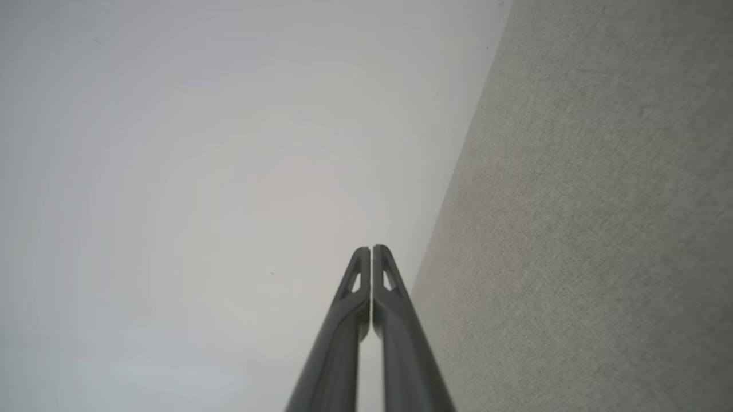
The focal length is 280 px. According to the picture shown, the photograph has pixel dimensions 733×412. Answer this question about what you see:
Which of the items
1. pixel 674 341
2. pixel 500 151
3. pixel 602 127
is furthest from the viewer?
pixel 500 151

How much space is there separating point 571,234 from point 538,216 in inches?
1.30

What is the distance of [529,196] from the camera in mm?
217

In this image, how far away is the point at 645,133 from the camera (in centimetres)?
13.4

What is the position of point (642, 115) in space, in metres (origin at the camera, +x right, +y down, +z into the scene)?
(0.139, -0.045, 0.135)

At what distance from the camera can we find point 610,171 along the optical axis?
15.1 centimetres

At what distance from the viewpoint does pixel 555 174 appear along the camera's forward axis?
0.192m

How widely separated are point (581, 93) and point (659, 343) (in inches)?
5.78

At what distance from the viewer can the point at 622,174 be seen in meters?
0.144

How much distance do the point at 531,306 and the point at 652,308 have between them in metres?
0.082

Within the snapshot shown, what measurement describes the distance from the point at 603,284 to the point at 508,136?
0.155 meters

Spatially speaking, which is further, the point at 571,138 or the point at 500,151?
the point at 500,151

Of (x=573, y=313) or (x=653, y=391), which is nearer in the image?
(x=653, y=391)

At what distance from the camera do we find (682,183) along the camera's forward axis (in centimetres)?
11.6

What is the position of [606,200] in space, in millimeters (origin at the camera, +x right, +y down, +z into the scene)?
(133, -2, 151)

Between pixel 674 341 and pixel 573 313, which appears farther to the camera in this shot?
pixel 573 313

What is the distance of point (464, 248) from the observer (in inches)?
12.63

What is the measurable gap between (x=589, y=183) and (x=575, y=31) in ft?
0.366

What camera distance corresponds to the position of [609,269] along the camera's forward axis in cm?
14.6

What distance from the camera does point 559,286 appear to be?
0.177 meters

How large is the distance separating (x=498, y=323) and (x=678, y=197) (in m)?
0.160

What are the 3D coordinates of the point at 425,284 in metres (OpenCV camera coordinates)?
(0.098, 0.130, 0.460)

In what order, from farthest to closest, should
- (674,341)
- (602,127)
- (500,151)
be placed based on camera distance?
(500,151) > (602,127) > (674,341)
